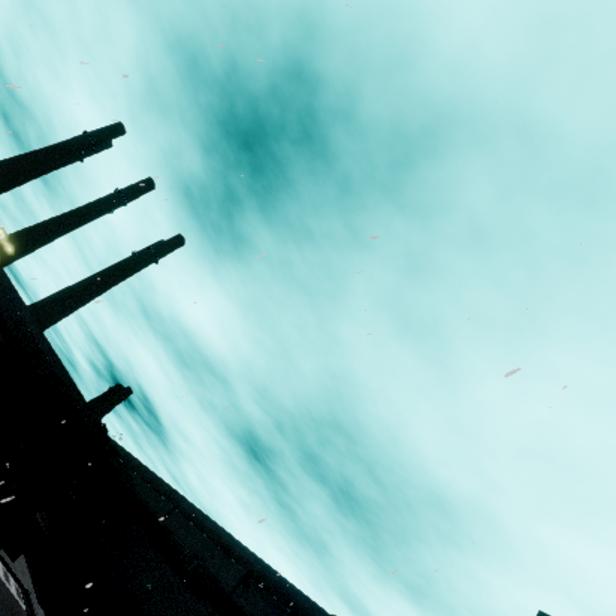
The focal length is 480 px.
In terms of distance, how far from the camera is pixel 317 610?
25.6m

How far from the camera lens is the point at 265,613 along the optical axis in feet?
88.7

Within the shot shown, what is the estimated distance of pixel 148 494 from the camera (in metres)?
41.9

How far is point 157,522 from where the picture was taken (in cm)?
3769

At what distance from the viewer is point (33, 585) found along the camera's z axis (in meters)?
37.4
